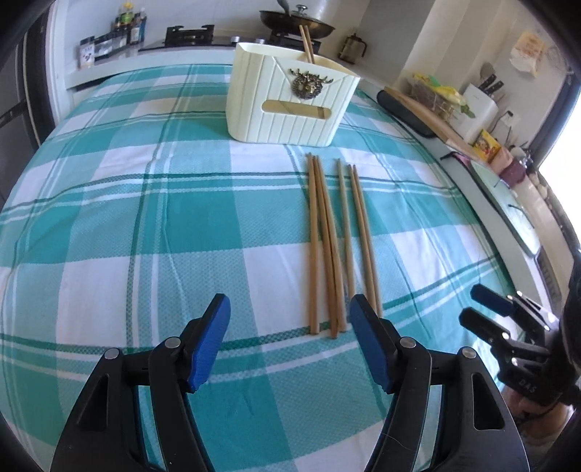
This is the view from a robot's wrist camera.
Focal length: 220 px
Let me know whether the holder at pixel (x=291, y=98) is farther from the camera than 10 cm. Answer in JSON. Answer: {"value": true}
how much further is pixel (x=133, y=221) than pixel (x=118, y=341) from the cam
In centimeters, please. Answer in JSON. Answer: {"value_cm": 5.6}
From where this photo was taken, how far away is pixel (x=388, y=187) in centimeters? Answer in JSON. Answer: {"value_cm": 30.5}
Next, the distance between pixel (x=406, y=198) and the holder at pixel (x=291, y=98). In centimeters, please. Answer in JSON. Answer: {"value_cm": 21.9}
